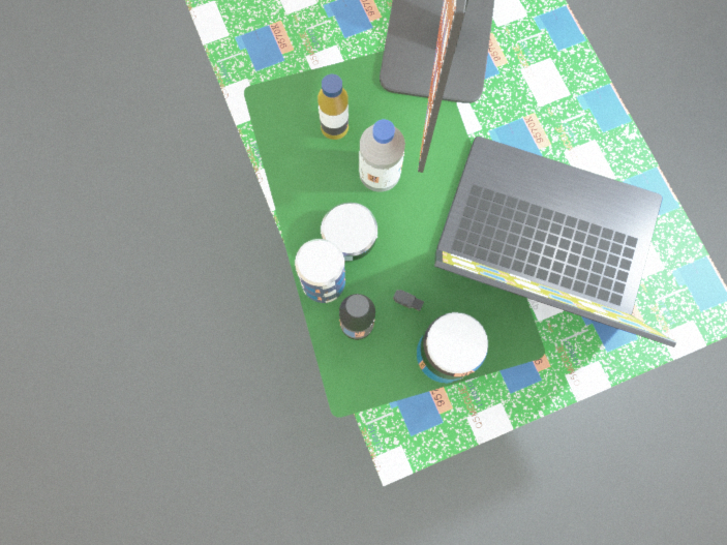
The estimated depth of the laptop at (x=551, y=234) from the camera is 1.015 m.
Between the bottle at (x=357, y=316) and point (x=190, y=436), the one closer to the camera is the bottle at (x=357, y=316).
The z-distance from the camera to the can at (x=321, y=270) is 0.883 m.
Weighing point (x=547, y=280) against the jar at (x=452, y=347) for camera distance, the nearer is the jar at (x=452, y=347).
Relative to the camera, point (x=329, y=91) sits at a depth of 0.935 m.
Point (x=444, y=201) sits 1.039 m from the camera.
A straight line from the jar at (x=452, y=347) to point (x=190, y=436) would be 0.931 m long.
